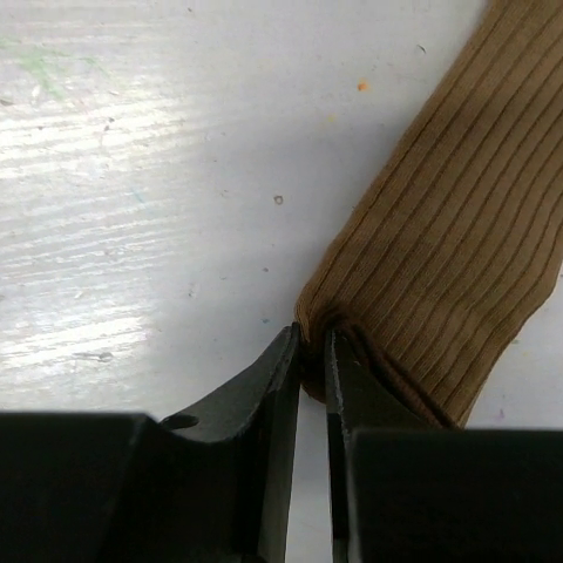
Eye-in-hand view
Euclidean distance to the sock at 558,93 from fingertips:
11.5 centimeters
